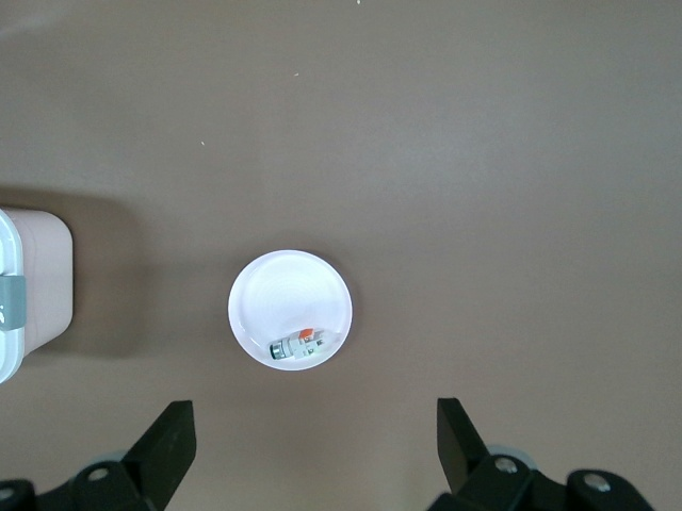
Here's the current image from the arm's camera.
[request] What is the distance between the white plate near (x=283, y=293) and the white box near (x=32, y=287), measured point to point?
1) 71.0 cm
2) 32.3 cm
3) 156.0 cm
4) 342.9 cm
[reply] 2
